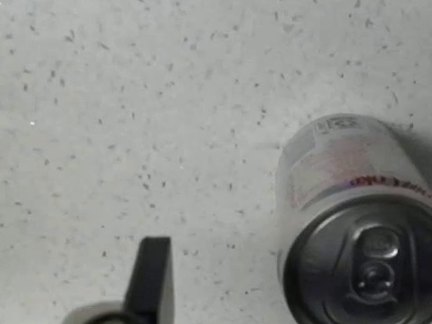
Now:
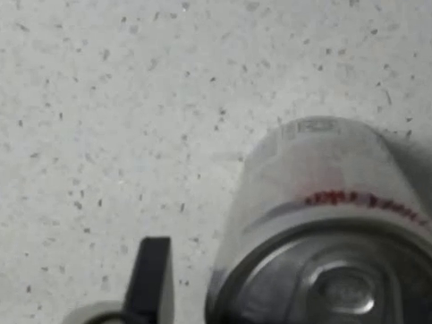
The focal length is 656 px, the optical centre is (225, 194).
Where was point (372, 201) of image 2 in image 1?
[395, 183]
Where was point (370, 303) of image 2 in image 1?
[395, 251]
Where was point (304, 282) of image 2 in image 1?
[350, 238]
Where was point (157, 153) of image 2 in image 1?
[211, 144]
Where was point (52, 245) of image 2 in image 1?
[124, 219]
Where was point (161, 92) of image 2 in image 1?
[215, 96]
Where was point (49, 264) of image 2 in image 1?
[122, 234]
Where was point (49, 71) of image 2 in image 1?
[124, 80]
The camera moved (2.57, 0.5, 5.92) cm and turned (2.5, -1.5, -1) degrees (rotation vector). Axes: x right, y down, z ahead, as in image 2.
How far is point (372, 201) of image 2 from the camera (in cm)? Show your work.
Same point in image 1: (395, 183)
Lens distortion: small
Corrected for the turn = (395, 183) rotated by (-2.5, 1.5, 1) degrees = (413, 215)
Disparity in x = 413 − 372 = 41 px
Pixels from centre = 413 − 225 = 188 px
Depth = (focal length × move right − pixels from centre × move ahead) ÷ disparity = (656 × 2.57 − 188 × 5.92) ÷ 41 = (1685.92 − 1112.96) ÷ 41 = 572.96 ÷ 41 = 14.0 cm
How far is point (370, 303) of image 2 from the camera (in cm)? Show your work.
Same point in image 1: (395, 251)
Lens distortion: small
Corrected for the turn = (395, 251) rotated by (-2.5, 1.5, 1) degrees = (413, 284)
Disparity in x = 413 − 370 = 43 px
Pixels from centre = 413 − 225 = 188 px
Depth = (focal length × move right − pixels from centre × move ahead) ÷ disparity = (656 × 2.57 − 188 × 5.92) ÷ 43 = (1685.92 − 1112.96) ÷ 43 = 572.96 ÷ 43 = 13.3 cm
